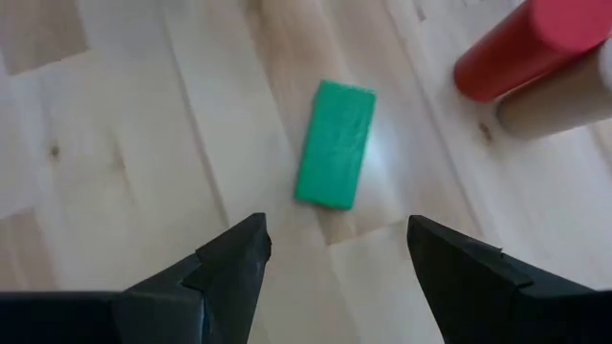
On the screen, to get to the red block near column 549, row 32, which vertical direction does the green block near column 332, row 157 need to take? up
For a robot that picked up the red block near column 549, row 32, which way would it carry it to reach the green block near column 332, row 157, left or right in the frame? left
